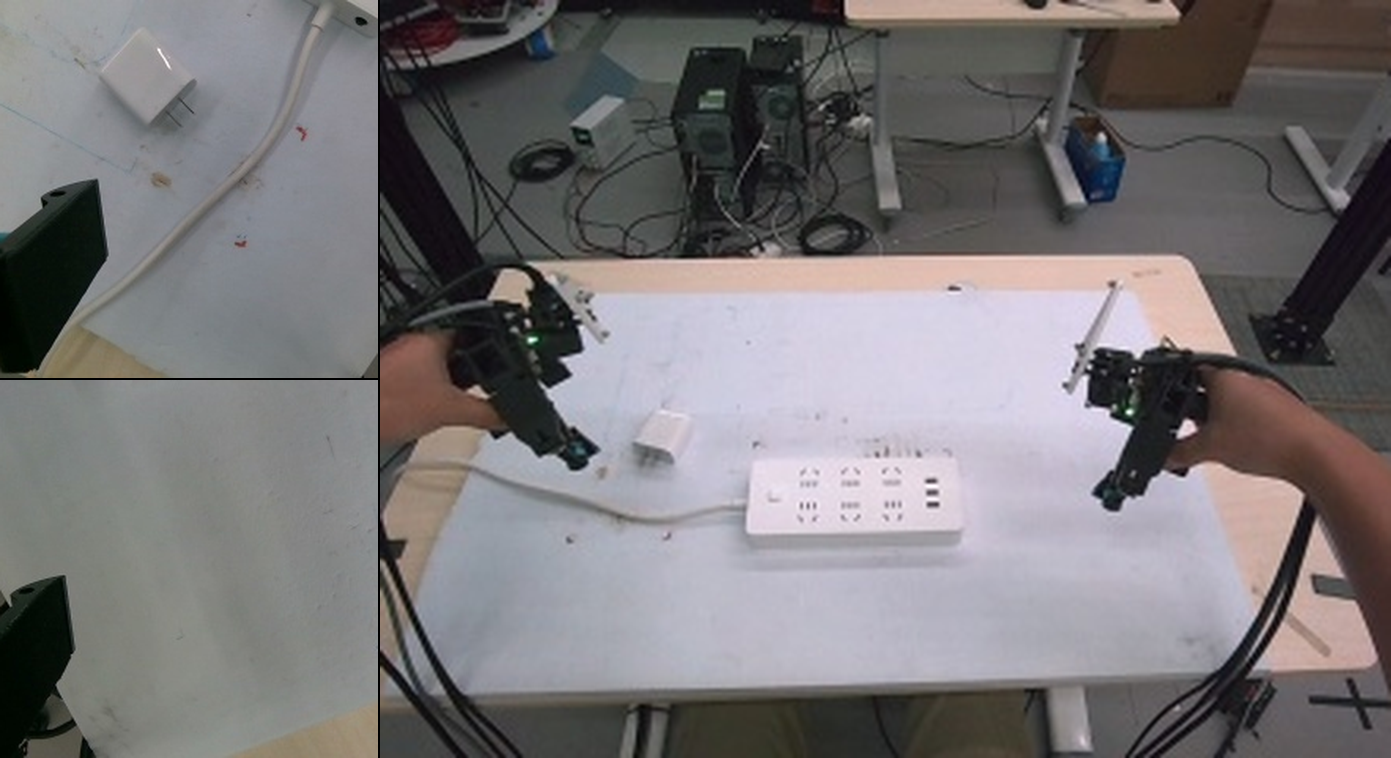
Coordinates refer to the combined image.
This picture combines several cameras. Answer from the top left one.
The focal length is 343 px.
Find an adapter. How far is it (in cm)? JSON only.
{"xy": [148, 76], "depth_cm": 22.7}
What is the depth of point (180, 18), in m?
0.25
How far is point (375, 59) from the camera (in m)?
0.25
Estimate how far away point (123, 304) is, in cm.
27.6
